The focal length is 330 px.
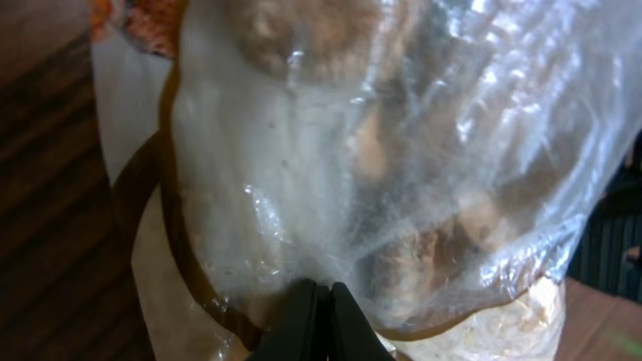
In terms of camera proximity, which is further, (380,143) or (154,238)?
(380,143)

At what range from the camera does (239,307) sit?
0.091 m

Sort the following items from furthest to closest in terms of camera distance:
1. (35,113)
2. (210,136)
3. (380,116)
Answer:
(380,116) → (210,136) → (35,113)

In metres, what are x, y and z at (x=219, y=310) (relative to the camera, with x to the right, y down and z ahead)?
(-0.029, 0.036, 0.090)

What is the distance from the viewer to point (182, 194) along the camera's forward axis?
0.264 ft

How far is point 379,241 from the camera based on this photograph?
0.112 m

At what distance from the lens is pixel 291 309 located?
0.073 meters

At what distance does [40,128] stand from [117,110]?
0.046 feet

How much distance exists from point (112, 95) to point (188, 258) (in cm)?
4.3

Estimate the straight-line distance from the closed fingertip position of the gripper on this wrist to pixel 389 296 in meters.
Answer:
0.031

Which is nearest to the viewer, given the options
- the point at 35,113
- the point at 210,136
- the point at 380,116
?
the point at 35,113

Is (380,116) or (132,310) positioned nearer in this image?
(132,310)

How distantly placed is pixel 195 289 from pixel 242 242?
1.7cm

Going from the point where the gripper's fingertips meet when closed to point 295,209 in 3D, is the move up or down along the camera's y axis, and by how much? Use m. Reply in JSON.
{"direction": "up", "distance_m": 0.025}

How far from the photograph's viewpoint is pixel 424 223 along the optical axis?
0.118 meters

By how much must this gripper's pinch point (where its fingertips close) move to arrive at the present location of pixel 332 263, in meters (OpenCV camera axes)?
(0.004, -0.007, 0.010)

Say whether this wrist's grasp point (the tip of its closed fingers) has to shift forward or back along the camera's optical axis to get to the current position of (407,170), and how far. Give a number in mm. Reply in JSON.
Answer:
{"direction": "forward", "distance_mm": 19}

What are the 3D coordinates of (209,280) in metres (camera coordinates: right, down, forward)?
(-0.031, 0.027, 0.088)

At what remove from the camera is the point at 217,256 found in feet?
0.288

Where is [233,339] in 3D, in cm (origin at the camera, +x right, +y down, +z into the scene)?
(-2.5, 4.5, 9.1)

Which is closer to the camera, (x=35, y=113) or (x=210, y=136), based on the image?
(x=35, y=113)

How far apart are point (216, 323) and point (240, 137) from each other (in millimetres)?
52

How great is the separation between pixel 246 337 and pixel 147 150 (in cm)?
5.7

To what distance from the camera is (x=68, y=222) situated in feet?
0.220

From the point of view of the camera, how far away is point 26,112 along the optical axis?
0.060 metres

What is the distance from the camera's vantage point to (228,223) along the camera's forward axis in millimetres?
88
